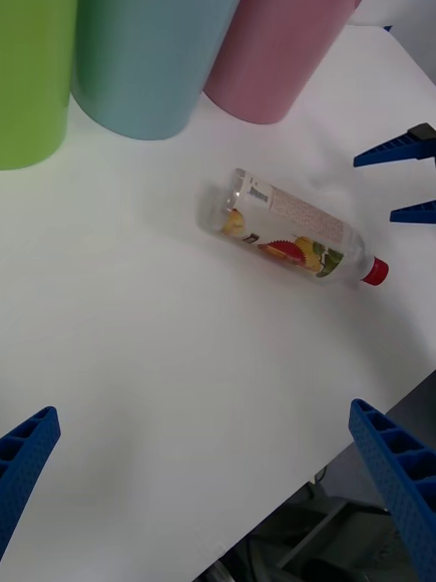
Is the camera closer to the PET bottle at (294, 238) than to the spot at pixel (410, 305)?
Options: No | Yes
Yes
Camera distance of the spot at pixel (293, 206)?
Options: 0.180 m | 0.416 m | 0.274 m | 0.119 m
0.416 m
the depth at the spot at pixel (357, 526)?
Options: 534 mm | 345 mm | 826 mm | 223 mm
534 mm
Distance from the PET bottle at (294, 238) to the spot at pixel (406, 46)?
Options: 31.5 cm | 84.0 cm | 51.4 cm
84.0 cm
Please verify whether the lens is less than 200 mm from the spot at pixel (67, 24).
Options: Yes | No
No
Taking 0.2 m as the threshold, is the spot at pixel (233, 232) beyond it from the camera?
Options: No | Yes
Yes
